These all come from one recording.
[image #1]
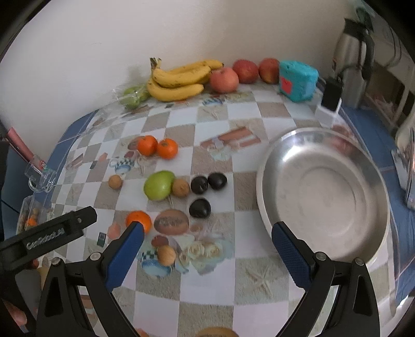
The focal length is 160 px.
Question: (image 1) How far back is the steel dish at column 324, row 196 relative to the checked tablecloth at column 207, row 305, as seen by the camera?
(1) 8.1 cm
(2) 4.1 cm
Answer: (2) 4.1 cm

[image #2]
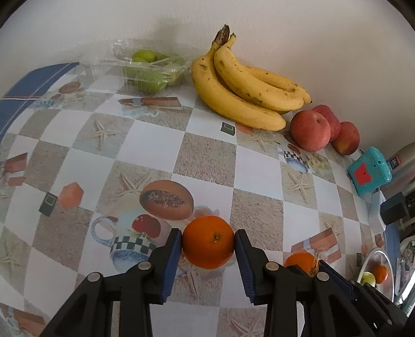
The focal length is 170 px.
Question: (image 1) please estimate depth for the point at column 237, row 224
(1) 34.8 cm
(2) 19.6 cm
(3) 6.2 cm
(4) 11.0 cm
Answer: (2) 19.6 cm

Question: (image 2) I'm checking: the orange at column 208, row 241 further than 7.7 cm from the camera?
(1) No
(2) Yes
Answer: (2) Yes

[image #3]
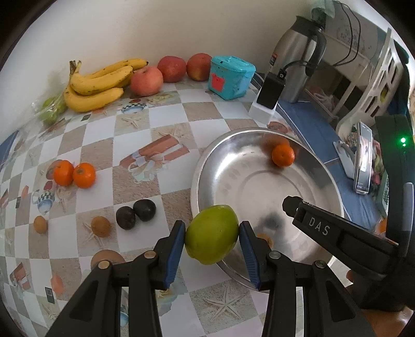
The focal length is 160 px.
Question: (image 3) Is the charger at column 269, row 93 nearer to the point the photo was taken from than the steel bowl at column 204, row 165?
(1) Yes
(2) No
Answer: (2) No

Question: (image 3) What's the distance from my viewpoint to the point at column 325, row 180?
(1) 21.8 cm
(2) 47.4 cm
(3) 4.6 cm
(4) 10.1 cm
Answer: (1) 21.8 cm

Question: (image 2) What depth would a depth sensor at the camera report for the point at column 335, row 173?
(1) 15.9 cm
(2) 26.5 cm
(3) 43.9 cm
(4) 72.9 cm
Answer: (2) 26.5 cm

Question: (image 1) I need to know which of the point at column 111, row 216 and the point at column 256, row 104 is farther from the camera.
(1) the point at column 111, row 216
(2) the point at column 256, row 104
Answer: (2) the point at column 256, row 104

